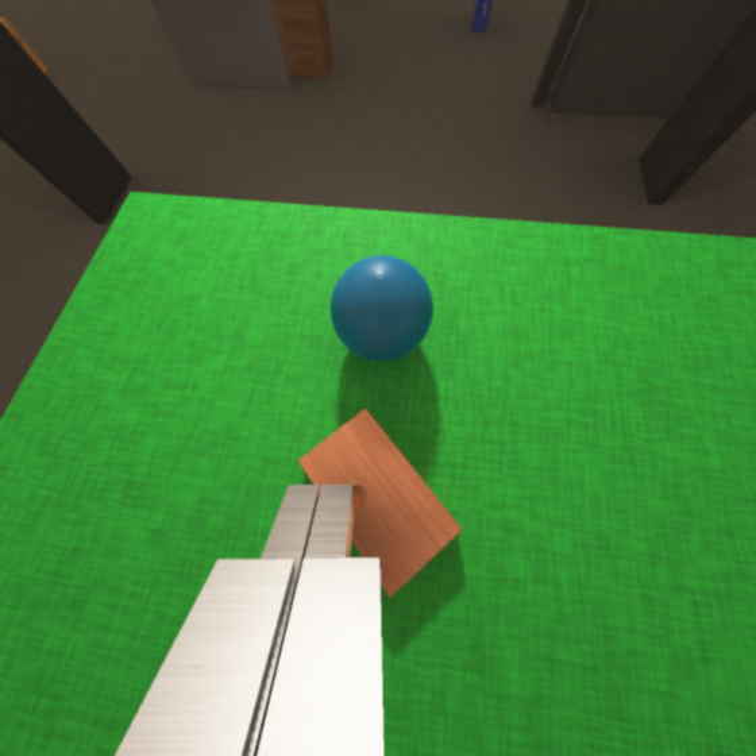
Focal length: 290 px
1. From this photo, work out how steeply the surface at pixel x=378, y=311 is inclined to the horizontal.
34 deg
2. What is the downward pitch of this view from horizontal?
71 deg
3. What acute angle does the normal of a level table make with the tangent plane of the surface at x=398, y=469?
90 deg
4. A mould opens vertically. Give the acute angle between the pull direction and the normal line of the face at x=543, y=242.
0 deg
